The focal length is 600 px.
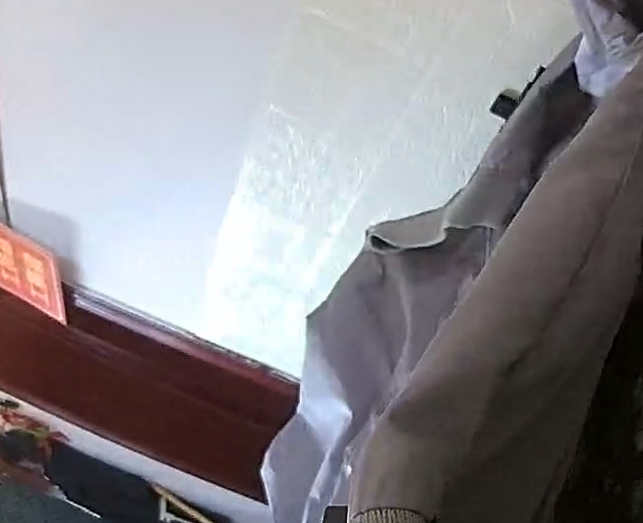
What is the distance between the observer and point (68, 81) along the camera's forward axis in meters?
0.881

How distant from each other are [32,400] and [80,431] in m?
0.244

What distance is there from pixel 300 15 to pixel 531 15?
284 mm

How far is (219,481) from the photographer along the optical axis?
73.18 inches

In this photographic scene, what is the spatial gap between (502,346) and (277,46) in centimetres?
71.1

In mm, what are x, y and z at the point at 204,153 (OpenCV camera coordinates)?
(-185, -174, 941)

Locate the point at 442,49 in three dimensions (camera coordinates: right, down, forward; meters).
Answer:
(0.145, -0.273, 0.723)

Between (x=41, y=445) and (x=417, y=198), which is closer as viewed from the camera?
(x=417, y=198)

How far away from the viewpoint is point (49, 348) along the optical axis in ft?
6.211

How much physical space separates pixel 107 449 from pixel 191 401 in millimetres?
426

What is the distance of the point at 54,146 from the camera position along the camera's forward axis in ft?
3.253

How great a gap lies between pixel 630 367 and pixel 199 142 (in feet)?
2.528

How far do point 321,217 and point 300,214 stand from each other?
0.035m

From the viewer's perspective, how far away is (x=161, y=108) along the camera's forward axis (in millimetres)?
891

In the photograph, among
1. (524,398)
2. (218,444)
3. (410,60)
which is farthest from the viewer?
(218,444)

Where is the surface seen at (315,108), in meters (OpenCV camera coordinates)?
(-0.012, -0.217, 0.839)

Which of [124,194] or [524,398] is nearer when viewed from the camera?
[524,398]

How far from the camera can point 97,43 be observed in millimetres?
819

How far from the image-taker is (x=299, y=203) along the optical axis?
38.35 inches

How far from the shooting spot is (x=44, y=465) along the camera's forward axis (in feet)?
7.307

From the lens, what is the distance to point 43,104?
0.924 meters

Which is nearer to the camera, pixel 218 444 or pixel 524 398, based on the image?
pixel 524 398

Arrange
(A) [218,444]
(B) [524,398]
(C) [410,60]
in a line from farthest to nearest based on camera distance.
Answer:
(A) [218,444], (C) [410,60], (B) [524,398]
